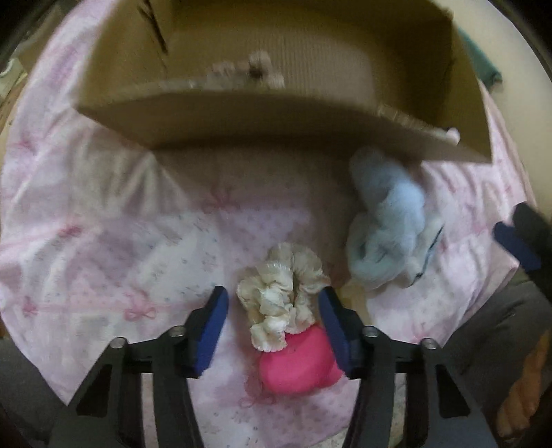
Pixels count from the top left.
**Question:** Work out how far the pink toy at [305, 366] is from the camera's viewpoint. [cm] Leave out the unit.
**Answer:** 9.2

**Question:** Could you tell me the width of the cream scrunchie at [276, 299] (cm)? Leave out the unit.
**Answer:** 5.6

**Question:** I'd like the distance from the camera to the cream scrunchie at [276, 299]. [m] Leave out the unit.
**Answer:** 0.105

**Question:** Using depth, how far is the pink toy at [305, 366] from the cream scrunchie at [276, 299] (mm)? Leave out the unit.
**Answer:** 39

